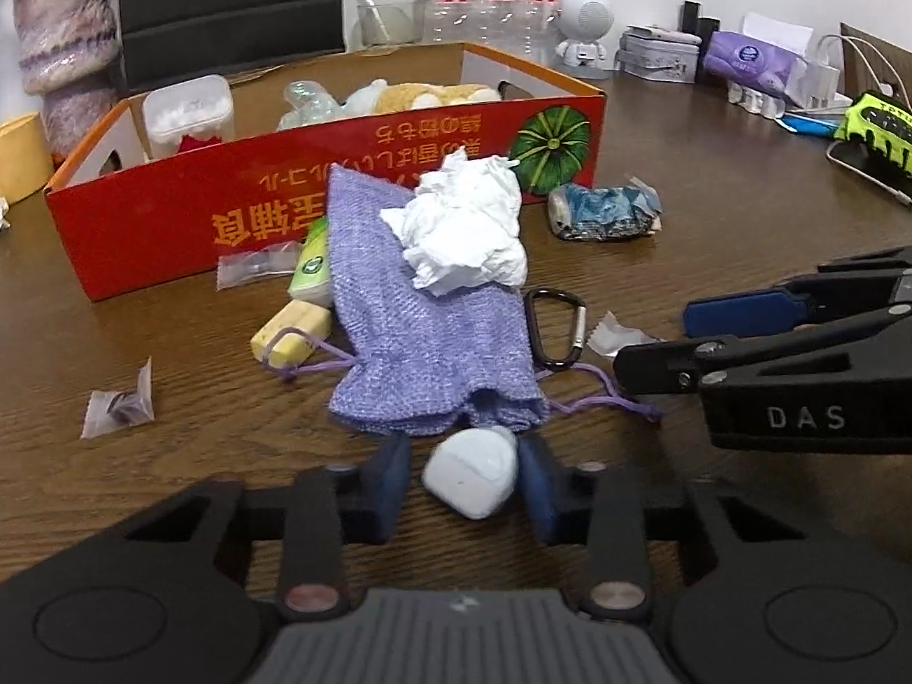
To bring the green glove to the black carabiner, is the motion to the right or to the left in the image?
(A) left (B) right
A

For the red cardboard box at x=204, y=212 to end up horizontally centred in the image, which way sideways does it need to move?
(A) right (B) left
A

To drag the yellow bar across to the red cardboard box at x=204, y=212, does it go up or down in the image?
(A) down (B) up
B

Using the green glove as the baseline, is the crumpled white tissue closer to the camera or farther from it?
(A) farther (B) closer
B

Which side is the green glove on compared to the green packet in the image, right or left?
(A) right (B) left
A

